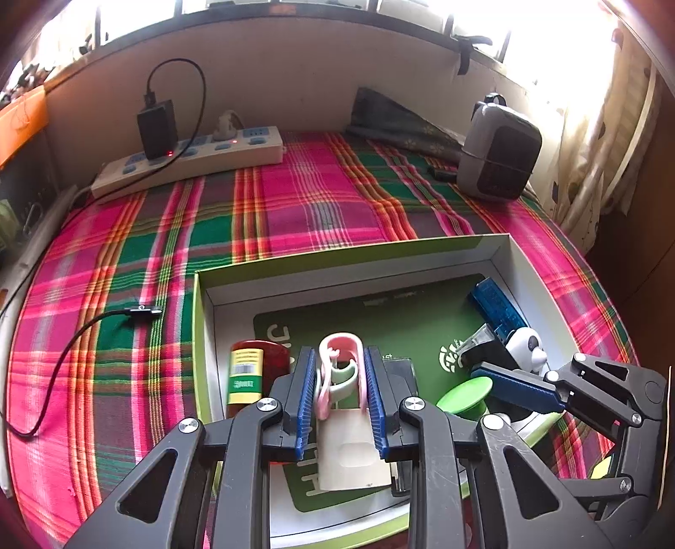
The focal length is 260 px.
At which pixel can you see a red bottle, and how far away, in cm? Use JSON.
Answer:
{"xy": [249, 372], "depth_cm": 10.3}

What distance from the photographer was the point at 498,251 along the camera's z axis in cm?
20.2

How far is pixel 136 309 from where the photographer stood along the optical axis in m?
0.14

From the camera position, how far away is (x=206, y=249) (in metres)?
0.18

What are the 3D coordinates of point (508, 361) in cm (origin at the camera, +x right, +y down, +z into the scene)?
(10.3, 4.4, 12.7)

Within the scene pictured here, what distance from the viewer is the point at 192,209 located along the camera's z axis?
213 millimetres

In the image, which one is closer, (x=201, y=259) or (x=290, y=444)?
(x=290, y=444)

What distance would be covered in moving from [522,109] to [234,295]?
64.5 centimetres

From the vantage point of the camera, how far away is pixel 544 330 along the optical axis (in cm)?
16.2

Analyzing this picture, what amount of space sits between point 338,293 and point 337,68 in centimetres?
33.7

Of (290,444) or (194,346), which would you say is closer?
(290,444)

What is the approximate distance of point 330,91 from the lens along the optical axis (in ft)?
1.00

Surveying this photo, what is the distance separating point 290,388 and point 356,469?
0.164 ft

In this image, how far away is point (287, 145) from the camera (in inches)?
12.31

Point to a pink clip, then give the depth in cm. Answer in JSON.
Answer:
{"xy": [338, 351], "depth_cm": 12.0}

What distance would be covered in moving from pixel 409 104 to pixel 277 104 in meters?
0.21

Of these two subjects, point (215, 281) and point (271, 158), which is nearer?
point (215, 281)

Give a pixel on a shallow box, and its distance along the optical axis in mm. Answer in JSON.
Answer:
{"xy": [203, 295], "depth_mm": 132}

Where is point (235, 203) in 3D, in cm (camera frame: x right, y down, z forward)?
(-9.5, -7.9, 22.3)

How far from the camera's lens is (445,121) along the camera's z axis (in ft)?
1.22
